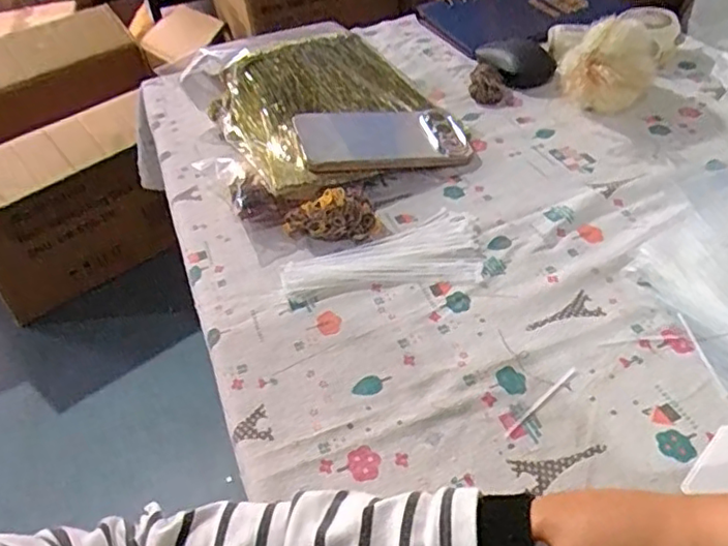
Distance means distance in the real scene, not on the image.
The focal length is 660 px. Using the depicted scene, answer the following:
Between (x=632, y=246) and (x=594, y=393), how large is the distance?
0.454 ft

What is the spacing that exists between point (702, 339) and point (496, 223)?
0.566 ft

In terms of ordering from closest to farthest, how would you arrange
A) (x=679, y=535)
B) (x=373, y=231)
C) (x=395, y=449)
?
(x=679, y=535), (x=395, y=449), (x=373, y=231)

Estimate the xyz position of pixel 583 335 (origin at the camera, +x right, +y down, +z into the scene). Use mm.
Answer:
(141, 40, 421)

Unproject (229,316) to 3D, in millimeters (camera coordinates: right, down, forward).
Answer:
(-98, 32, 475)

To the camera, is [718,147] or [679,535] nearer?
[679,535]

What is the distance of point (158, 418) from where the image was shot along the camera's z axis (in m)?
1.636

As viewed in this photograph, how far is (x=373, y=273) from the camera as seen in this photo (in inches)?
19.11

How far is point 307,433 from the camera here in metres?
0.386

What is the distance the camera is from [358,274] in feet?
1.596

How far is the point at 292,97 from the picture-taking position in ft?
1.962

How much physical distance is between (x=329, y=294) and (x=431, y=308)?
0.077 m

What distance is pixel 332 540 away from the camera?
9.79 inches

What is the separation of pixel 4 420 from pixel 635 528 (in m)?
1.694

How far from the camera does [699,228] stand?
1.459 feet

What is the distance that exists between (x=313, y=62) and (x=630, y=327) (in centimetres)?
39.5

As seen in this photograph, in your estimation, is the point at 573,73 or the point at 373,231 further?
the point at 573,73

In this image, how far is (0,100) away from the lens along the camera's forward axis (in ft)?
6.111

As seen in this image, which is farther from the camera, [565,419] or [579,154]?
[579,154]

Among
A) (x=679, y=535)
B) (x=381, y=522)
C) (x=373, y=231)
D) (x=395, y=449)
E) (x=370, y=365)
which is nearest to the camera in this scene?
(x=679, y=535)

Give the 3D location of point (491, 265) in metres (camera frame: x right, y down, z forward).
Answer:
(0.094, -0.006, 0.481)

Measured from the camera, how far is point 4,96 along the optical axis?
73.66 inches

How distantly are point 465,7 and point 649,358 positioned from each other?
24.22 inches
